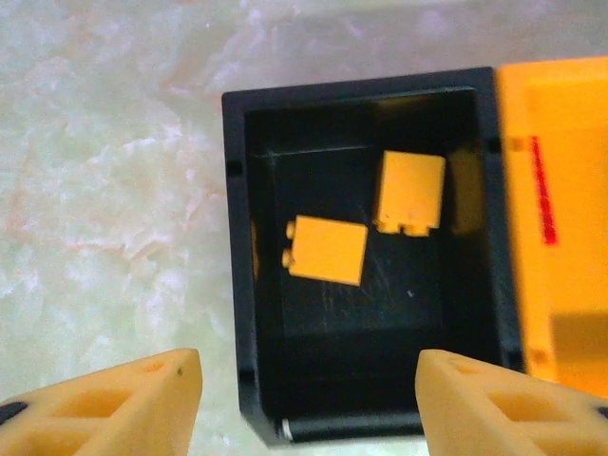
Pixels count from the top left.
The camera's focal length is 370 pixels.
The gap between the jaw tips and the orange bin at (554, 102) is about 7 inches.
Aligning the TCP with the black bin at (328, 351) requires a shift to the right.
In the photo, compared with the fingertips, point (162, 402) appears lower.
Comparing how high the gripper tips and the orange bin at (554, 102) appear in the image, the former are lower.
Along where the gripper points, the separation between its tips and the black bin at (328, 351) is 4 inches.
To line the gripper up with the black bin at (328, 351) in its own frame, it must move 4 inches down.
